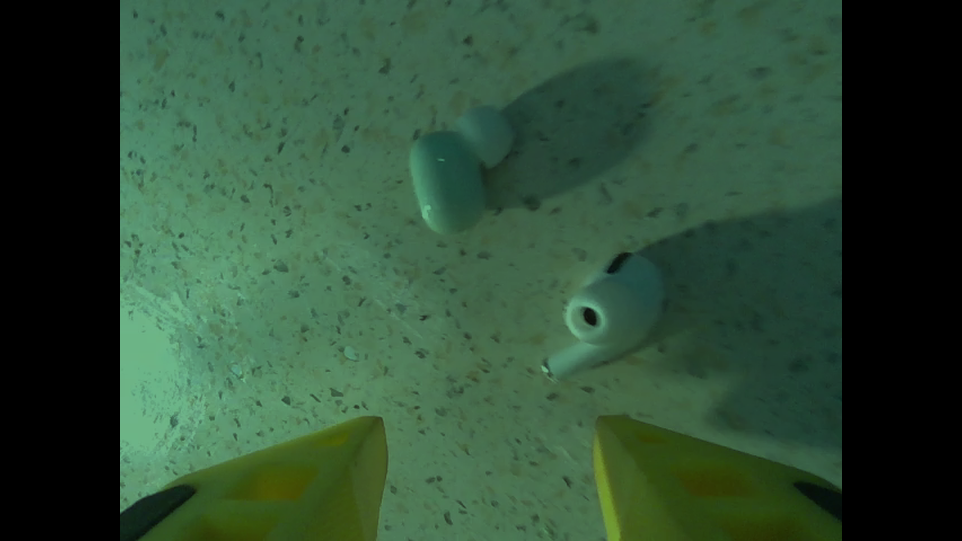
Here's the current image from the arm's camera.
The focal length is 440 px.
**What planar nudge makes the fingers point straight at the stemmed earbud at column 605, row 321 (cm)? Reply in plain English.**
Jog 2.3cm to the right and 2.5cm up.

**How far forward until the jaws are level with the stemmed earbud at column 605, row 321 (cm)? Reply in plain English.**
The stemmed earbud at column 605, row 321 is 0.6cm ahead.

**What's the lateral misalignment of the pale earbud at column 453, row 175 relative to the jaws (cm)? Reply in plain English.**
I'd say 0.7cm to the left.

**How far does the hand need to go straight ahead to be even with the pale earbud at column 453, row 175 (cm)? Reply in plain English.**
1.9cm or so.

